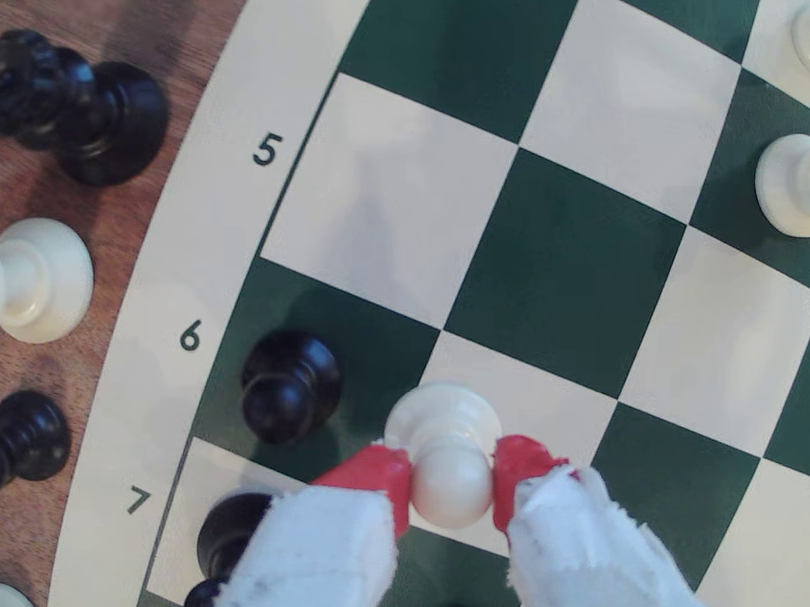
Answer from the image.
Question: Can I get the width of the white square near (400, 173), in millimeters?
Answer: 36 millimeters

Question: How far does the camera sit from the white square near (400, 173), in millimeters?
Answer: 146 millimeters

